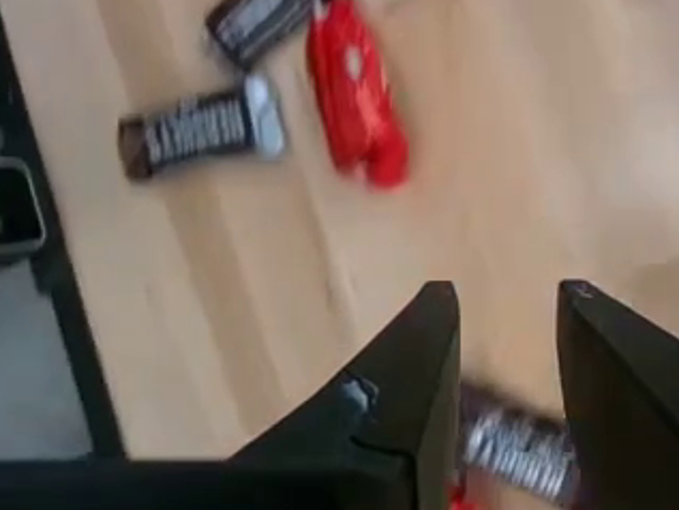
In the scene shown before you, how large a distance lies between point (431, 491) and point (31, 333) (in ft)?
1.24

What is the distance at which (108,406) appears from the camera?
35.7 centimetres

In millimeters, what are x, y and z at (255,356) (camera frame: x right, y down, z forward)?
(-33, 42, 308)

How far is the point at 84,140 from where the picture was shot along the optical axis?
35.3cm

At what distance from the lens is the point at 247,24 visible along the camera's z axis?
0.28 metres

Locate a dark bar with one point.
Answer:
[515, 446]

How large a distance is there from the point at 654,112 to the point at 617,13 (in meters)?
0.04

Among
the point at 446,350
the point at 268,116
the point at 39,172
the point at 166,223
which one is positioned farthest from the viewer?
the point at 39,172

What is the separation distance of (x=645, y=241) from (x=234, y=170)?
17.1 centimetres

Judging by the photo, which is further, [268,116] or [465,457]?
[268,116]

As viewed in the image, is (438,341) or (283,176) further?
(283,176)

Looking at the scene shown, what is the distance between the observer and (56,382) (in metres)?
0.40

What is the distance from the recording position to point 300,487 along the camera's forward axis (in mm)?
37

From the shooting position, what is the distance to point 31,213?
0.35 meters

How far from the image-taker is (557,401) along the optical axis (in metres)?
0.24

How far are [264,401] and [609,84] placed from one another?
0.19m

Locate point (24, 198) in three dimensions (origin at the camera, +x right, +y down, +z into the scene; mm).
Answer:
(-143, -27, 351)

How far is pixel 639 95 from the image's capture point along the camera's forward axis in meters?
0.21
